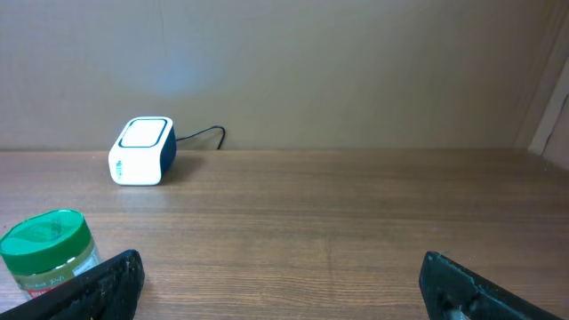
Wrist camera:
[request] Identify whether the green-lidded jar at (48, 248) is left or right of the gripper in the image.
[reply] left
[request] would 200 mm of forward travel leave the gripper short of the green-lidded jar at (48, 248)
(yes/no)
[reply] No
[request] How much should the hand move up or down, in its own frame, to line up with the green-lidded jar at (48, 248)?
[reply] 104 mm down
